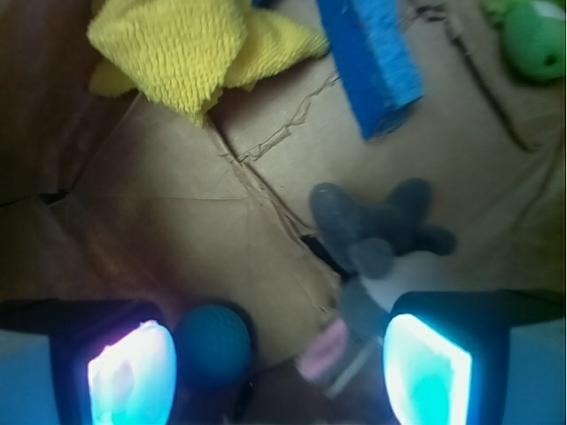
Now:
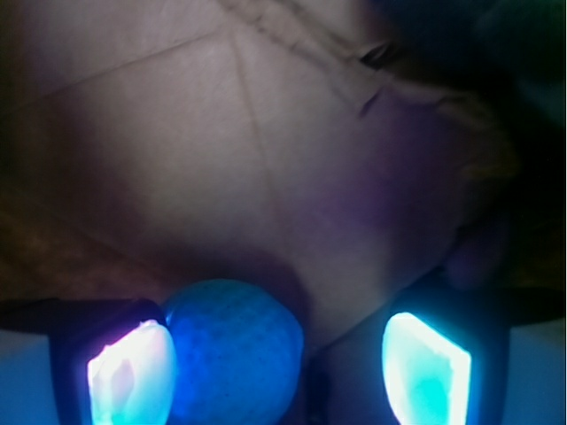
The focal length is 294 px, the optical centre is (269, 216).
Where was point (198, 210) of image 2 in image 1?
[208, 276]
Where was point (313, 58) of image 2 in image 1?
[283, 225]
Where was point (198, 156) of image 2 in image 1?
[216, 251]
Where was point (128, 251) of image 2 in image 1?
[162, 286]
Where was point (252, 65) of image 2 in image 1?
[254, 219]
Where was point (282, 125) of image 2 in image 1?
[261, 249]
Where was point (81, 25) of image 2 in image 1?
[176, 172]
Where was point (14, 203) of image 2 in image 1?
[104, 241]
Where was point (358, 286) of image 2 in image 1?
[283, 341]
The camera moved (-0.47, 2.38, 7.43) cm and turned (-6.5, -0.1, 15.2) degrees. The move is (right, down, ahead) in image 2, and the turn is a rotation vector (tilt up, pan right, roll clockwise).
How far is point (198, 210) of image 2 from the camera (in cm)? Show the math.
Same point in image 1: (208, 276)
Lens distortion: small
Corrected for the turn = (208, 276) rotated by (6.5, 0.1, -15.2) degrees = (223, 256)
Disparity in y = 256 − 210 = 46 px
Pixels from centre = 256 − 216 = 40 px
Depth = (focal length × move down − pixels from centre × move ahead) / disparity = (294 × 2.38 − 40 × 7.43) / 46 = (699.72 − 297.2) / 46 = 402.52 / 46 = 8.8 cm
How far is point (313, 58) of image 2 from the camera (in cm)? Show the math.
Same point in image 1: (283, 225)
Lens distortion: small
Corrected for the turn = (283, 225) rotated by (6.5, 0.1, -15.2) degrees = (281, 188)
Disparity in y = 188 − 58 = 130 px
Pixels from centre = 188 − 216 = -28 px
Depth = (focal length × move down − pixels from centre × move ahead) / disparity = (294 × 2.38 − (-28) × 7.43) / 130 = (699.72 − (-208.04)) / 130 = 907.76 / 130 = 7.0 cm
